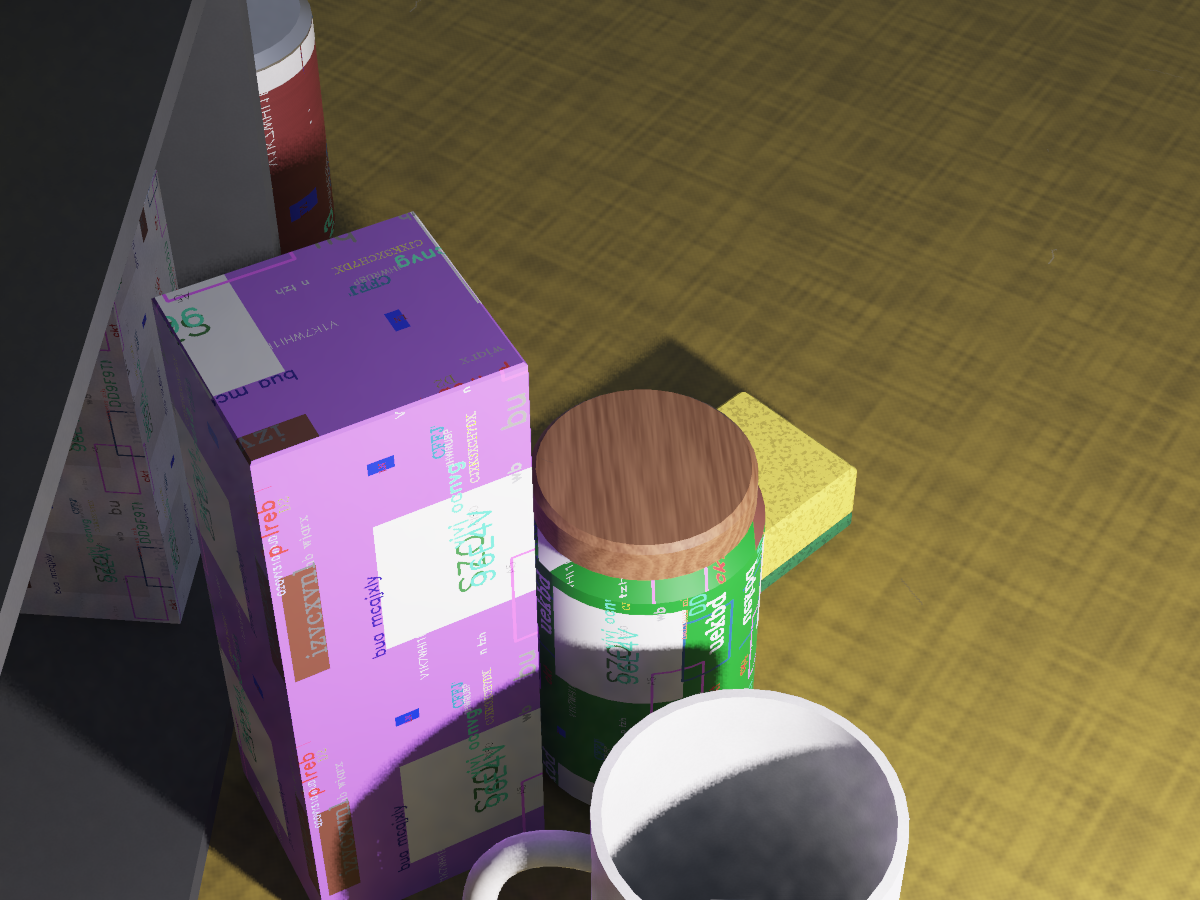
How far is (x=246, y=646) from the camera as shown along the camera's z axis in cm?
64.8

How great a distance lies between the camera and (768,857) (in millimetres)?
684

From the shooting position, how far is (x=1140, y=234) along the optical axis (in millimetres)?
934

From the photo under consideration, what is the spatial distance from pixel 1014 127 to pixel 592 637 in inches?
16.47

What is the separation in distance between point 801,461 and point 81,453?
25.2 centimetres

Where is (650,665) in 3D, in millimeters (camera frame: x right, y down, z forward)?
(15, 64, 669)

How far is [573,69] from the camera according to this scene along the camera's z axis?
101.5cm

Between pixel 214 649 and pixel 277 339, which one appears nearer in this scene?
pixel 277 339

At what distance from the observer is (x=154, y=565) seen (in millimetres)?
751

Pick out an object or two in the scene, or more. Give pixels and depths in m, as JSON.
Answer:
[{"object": "jar", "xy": [640, 568], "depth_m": 0.642}]

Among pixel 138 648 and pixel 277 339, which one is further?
pixel 138 648

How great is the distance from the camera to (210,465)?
59.9 centimetres

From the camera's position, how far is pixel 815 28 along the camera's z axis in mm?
1037

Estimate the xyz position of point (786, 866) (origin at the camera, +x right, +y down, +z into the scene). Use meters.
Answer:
(0.057, 0.127, 0.684)

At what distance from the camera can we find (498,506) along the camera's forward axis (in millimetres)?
605

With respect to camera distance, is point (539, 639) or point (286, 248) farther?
point (286, 248)

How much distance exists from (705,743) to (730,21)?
0.489m

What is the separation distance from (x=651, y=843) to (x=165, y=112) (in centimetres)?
25.5
